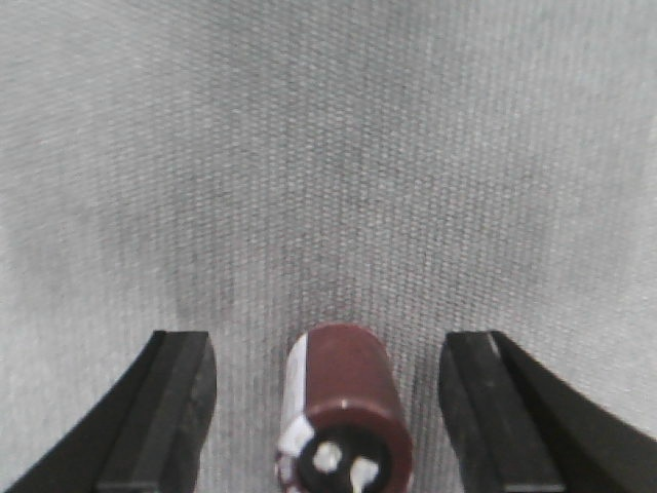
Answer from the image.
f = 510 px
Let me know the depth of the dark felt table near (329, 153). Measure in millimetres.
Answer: approximately 128 mm
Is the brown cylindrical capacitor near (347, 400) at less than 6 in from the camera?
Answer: yes
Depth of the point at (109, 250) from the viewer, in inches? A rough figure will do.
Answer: approximately 5 in
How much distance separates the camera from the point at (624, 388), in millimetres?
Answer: approximately 145 mm
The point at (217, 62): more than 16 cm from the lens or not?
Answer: no
